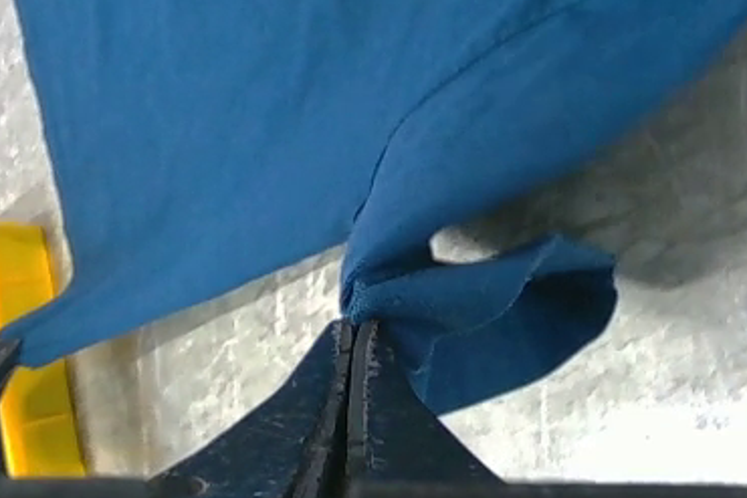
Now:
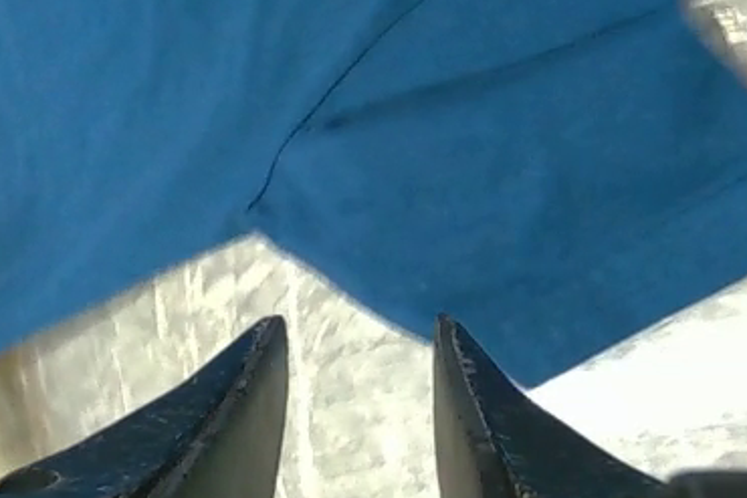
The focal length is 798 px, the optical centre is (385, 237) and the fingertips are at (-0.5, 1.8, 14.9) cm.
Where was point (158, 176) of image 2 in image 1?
[288, 179]
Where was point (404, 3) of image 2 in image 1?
[532, 15]
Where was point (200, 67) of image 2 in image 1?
[343, 78]
